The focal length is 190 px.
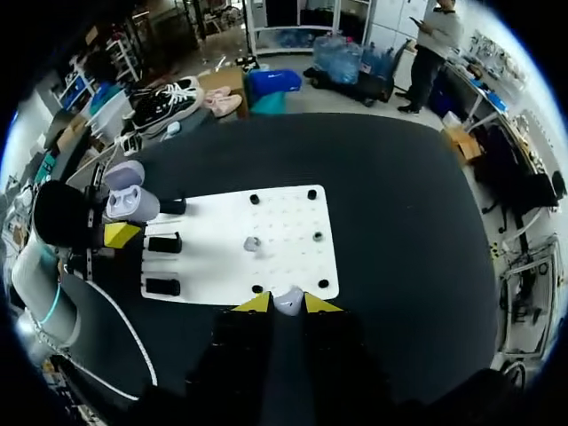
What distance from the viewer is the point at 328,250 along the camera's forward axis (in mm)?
236

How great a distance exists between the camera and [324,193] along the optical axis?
0.870 feet

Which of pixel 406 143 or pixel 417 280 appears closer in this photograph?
pixel 417 280

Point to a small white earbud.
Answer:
[286, 301]

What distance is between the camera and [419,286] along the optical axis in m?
0.22

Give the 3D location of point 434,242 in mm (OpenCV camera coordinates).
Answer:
(240, 33, 237)

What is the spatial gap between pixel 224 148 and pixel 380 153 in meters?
0.29

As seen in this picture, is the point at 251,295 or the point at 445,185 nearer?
the point at 251,295

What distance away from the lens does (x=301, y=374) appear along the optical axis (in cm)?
18.6

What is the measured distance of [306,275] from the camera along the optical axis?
22.6cm

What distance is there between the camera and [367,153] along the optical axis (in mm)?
301

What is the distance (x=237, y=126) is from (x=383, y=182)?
11.75 inches

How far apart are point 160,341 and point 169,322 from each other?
0.04m

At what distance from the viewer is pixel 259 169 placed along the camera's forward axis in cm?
29.3

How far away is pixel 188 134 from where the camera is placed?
34.0 centimetres

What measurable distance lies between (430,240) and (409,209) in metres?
0.06

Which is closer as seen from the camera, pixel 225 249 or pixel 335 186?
pixel 225 249

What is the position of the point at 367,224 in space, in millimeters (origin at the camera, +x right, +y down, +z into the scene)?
(115, 2, 253)
